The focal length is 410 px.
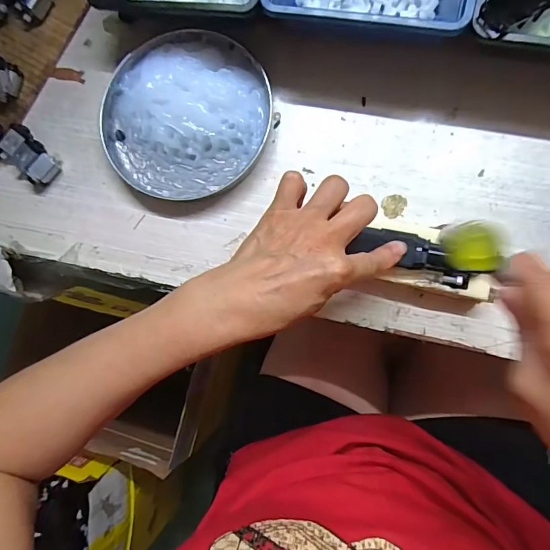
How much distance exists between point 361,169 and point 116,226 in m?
0.216

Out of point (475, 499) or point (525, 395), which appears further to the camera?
point (475, 499)

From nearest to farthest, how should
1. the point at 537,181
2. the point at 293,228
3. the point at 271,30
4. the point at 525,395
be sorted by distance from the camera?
the point at 525,395
the point at 293,228
the point at 537,181
the point at 271,30

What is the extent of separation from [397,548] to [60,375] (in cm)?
22.3

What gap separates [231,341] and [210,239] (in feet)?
0.440

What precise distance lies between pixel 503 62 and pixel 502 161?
0.297 feet

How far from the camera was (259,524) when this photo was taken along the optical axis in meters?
0.231

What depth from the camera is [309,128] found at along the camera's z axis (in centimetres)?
34.8

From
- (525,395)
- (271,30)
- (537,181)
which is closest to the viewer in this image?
(525,395)

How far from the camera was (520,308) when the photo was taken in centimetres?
20.6

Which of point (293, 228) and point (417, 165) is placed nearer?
point (293, 228)

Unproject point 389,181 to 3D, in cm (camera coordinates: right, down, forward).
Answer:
(9.3, -7.6, 33.4)

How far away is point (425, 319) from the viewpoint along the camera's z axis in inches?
12.66

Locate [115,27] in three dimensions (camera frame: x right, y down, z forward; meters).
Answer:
(-0.146, -0.227, 0.378)

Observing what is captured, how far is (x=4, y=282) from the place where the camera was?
0.372 m

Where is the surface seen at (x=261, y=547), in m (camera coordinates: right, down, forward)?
(-0.007, 0.143, 0.215)

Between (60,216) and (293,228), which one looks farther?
(60,216)

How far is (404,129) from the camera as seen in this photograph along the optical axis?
1.101ft

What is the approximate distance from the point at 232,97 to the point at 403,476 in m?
0.332

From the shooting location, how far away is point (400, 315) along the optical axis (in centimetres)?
32.5

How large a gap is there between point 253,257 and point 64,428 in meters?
0.154

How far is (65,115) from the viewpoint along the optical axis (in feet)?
1.250

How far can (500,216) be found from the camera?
0.321 m
